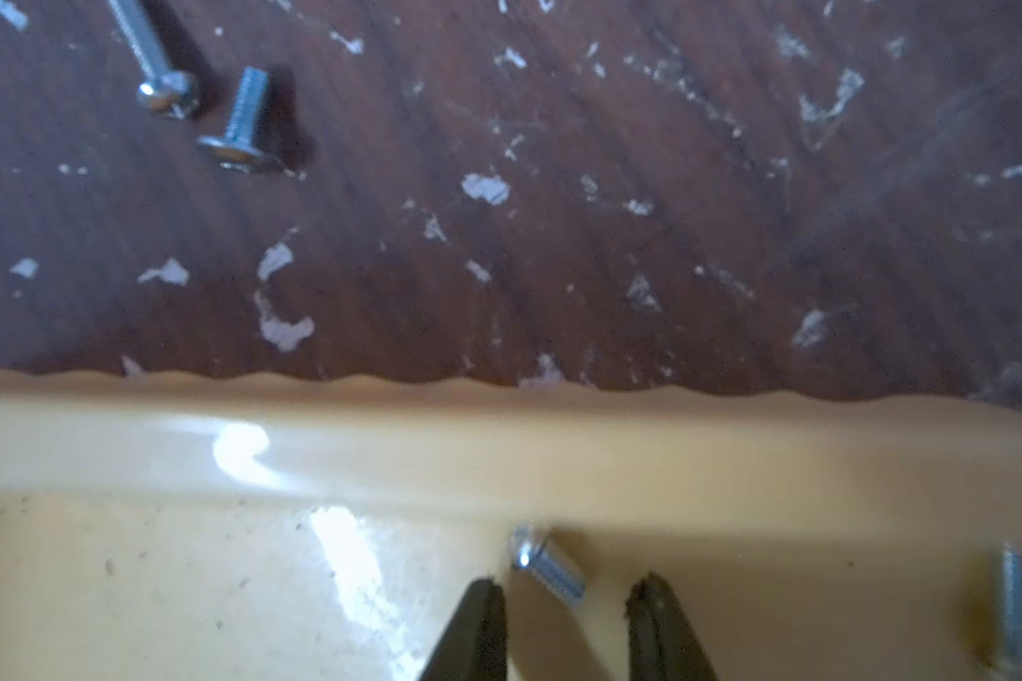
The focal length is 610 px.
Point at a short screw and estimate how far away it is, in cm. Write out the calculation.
Location: (239, 152)
Opposite edges: (222, 165), (267, 97)
Span in pixels = sqrt((267 - 222)^2 + (165 - 97)^2) = 82 px
Actual span ≈ 1.3 cm
Depth = focal length * actual span / span in pixels = 610 * 1.3 / 82 = 9.7 cm
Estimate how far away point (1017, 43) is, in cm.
8.9
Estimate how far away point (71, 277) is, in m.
0.109
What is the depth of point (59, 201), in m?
0.109
